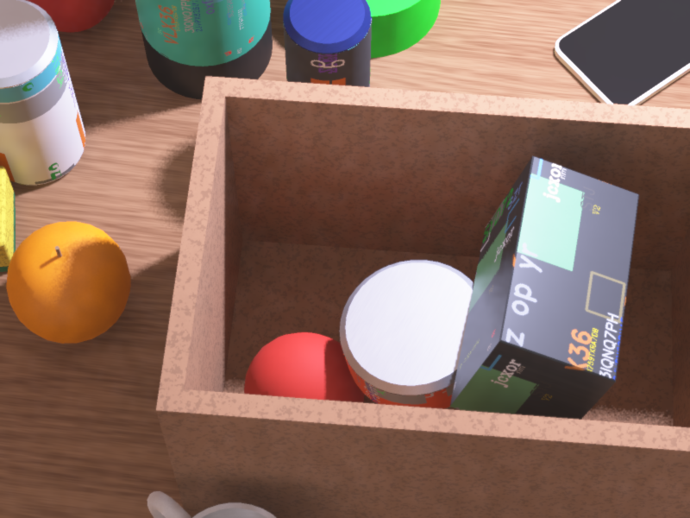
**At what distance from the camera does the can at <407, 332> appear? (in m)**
Roughly 0.872 meters from the viewpoint.

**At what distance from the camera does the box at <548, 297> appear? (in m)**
Roughly 0.795 meters from the viewpoint.

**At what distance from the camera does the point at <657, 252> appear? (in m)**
Roughly 0.977 meters from the viewpoint.

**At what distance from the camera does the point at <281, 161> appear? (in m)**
Roughly 0.916 meters from the viewpoint.

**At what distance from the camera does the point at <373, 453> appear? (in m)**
Roughly 0.802 meters from the viewpoint.

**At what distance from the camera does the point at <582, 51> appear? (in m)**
Roughly 1.070 meters from the viewpoint.

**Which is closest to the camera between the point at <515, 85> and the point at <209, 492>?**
It's the point at <209, 492>.

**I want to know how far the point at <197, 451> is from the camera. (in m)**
I'd say 0.821 meters.

